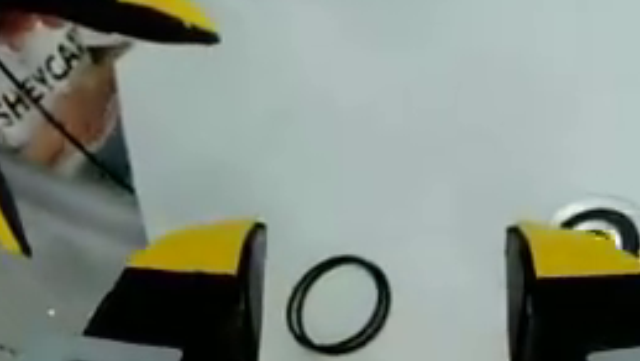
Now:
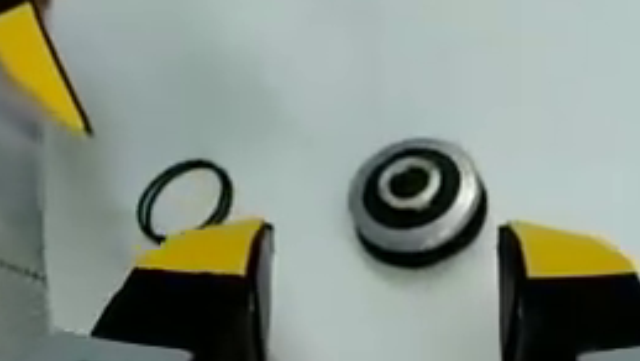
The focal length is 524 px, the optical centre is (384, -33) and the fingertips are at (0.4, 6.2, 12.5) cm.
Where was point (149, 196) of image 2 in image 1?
[298, 296]
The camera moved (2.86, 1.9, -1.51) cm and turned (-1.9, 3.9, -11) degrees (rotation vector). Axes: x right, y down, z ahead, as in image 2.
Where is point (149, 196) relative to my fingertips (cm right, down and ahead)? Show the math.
Same point in image 1: (298, 296)
Lens distortion: too large to triangulate
Estimated depth ~ 19.4 cm
Right of the camera ~ -10.1 cm
Down from the camera ~ 9.9 cm
From the fingertips = (right, down, depth) - fingertips = (-10.1, 9.9, 19.4) - (0.4, 6.2, 12.5) = (-10.5, 3.7, 6.9) cm
Between the fingers? no
